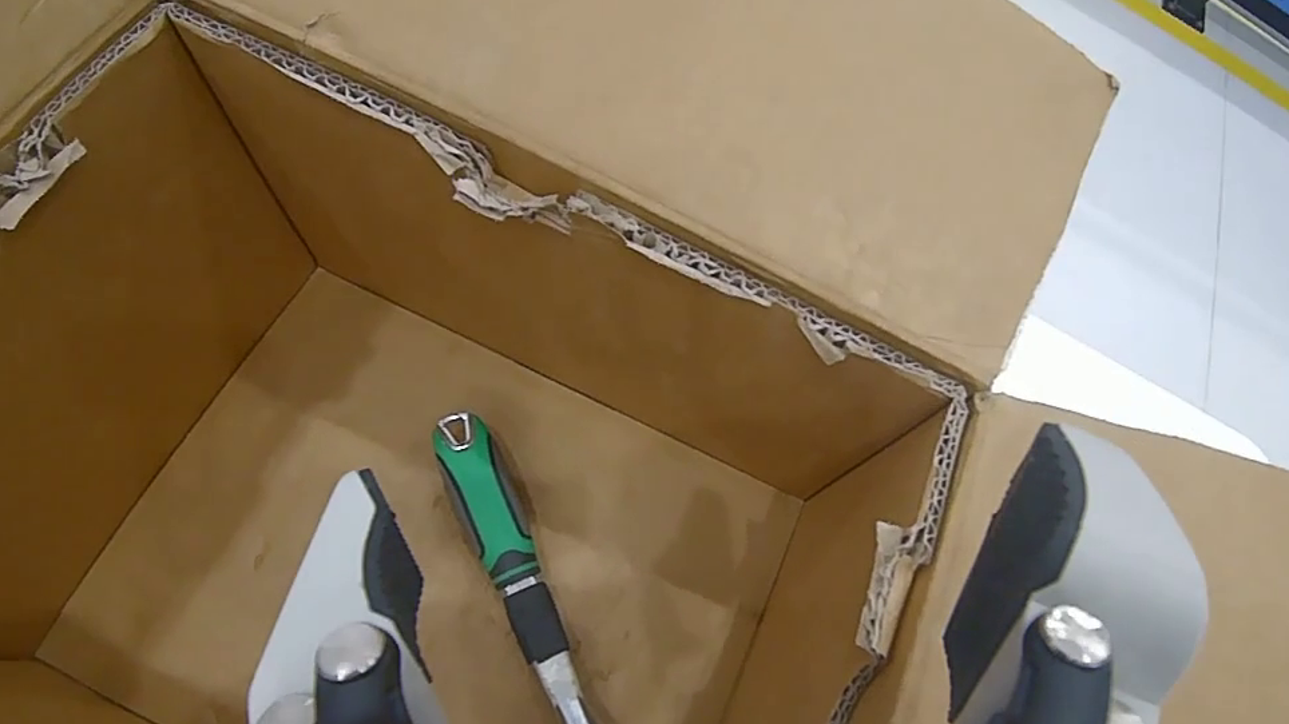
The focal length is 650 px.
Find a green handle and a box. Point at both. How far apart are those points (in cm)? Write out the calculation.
Green handle: pixel (475, 477), depth ≈ 29.2 cm
Box: pixel (511, 99), depth ≈ 19.7 cm
Offset in the image plane ≈ 13.5 cm
Depth offset = 29.2 - 19.7 = 9.5 cm
Distance = √(offset in the image plane² + depth offset²) = √(13.5² + 9.5²) = 16.5 cm
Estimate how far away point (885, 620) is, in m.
0.188
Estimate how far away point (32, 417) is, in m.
0.214
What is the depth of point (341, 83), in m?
0.200
